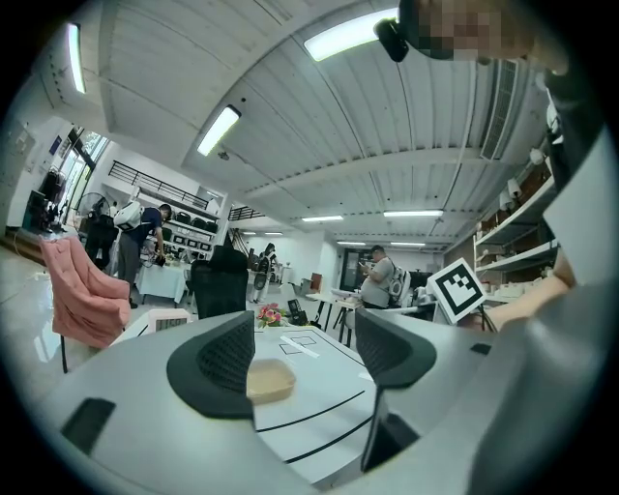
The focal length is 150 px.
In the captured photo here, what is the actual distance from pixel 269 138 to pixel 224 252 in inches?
76.29

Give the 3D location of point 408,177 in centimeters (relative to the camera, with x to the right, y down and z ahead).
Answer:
(176.0, -117.2, 214.1)

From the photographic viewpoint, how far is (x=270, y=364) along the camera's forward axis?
1.028 ft

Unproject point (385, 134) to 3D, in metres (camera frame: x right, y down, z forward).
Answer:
(1.007, -1.432, 1.517)

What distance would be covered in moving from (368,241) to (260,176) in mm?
4003

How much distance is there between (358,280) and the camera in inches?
187.52

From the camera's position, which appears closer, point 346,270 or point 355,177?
point 355,177

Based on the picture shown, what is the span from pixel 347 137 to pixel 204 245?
3444 millimetres

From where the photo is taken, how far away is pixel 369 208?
3.555m

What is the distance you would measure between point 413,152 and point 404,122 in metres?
0.504

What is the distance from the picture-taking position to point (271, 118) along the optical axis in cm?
155.5

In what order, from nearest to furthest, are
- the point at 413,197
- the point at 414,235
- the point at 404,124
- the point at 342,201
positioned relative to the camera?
the point at 404,124
the point at 413,197
the point at 342,201
the point at 414,235

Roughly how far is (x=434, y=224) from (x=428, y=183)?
2.050m

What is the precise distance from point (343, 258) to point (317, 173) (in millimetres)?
3464

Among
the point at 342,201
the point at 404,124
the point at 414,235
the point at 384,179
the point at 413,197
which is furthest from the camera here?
the point at 414,235

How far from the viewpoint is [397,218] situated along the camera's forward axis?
3692 mm

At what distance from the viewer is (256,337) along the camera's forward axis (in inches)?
19.76

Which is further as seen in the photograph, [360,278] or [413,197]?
[360,278]

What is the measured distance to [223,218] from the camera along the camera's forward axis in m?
3.366

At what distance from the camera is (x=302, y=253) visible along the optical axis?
16.314 feet

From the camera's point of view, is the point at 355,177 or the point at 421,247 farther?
the point at 421,247

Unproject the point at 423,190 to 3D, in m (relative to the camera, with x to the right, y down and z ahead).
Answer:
(2.260, -1.047, 2.352)

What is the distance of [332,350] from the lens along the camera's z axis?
50.1 cm
